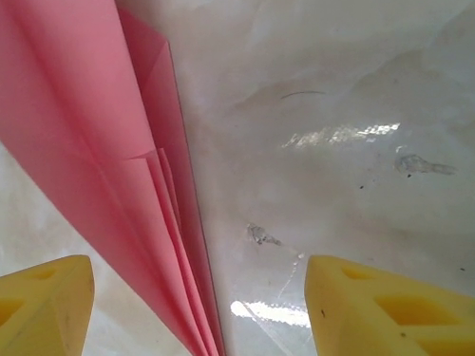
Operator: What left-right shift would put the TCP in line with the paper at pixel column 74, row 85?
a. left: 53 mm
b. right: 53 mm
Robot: a
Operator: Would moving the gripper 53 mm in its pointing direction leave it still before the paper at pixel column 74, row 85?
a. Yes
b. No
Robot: a
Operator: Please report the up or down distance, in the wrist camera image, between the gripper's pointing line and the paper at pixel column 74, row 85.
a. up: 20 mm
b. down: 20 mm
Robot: a
